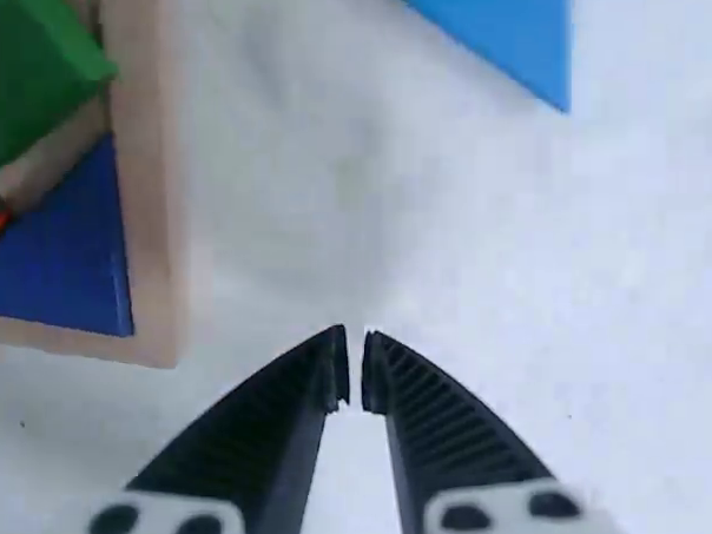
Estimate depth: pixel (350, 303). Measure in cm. Around 12.9cm
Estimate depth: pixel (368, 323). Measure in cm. Around 13.2cm
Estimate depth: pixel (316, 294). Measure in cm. Around 12.9cm
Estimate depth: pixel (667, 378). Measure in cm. Around 13.2cm
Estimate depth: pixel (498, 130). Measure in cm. Around 10.4cm
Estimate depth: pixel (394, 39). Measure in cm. Around 9.7cm
